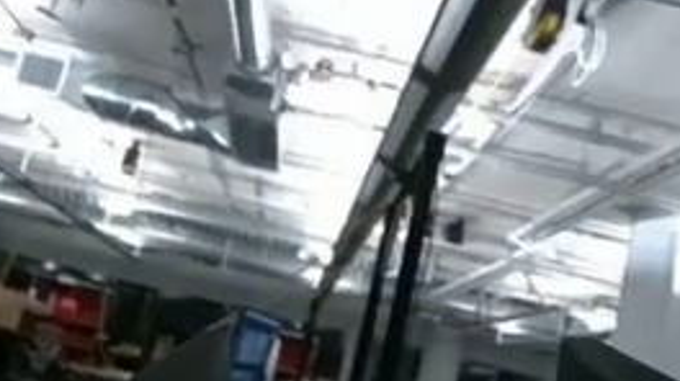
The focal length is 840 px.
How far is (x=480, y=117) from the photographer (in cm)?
439.9

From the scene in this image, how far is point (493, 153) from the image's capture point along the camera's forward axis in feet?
16.171

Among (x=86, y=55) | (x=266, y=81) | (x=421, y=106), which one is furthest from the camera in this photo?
(x=86, y=55)

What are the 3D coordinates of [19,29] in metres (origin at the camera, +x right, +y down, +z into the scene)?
(-1.842, -0.921, 4.824)

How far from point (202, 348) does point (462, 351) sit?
215.24 inches

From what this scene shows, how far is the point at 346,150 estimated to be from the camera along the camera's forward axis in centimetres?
512.2

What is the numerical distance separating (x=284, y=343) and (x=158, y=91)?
5.628 ft

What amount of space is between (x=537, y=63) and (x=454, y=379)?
94.36 inches

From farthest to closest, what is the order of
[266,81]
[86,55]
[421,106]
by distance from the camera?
1. [86,55]
2. [266,81]
3. [421,106]

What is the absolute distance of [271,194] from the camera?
5657 millimetres

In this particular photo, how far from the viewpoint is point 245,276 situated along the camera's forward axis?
217.94 inches

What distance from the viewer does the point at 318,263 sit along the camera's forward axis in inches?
221.76

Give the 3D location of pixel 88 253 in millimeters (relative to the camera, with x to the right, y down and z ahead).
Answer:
(-1657, 421, 5488)

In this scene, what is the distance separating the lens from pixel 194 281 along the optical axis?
5.491 meters

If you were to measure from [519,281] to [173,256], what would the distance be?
230.6 cm

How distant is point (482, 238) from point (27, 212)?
3038 millimetres

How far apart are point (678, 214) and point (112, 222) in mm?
3548

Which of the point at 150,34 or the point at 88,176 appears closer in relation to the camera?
the point at 150,34

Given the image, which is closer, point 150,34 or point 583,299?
point 150,34

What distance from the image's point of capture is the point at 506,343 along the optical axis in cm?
544.9

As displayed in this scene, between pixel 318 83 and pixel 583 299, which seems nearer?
pixel 318 83

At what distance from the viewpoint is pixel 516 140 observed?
4.733 metres

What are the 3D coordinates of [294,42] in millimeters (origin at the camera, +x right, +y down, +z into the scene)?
(-225, -737, 4229)
